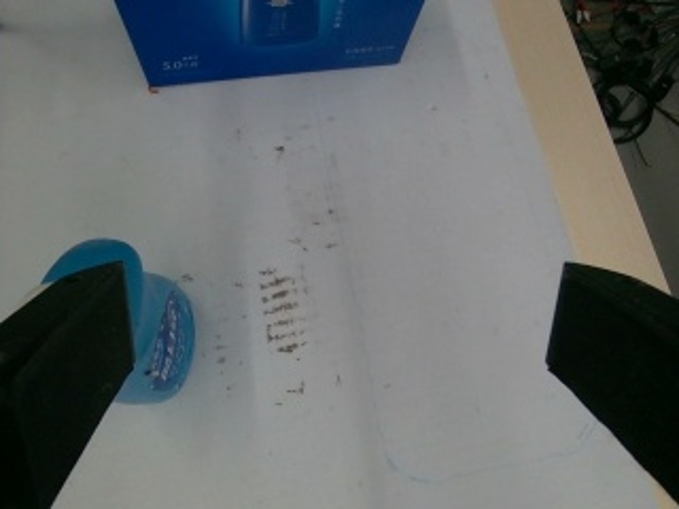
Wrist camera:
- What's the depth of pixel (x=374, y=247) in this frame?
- I'd estimate 0.410 meters.
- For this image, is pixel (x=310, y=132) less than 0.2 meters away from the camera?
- No
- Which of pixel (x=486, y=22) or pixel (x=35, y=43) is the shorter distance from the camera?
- Pixel (x=35, y=43) sits closer.
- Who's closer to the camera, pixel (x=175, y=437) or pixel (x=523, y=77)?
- Closer: pixel (x=175, y=437)
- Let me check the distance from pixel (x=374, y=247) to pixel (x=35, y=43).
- Straight line: 0.386 meters.
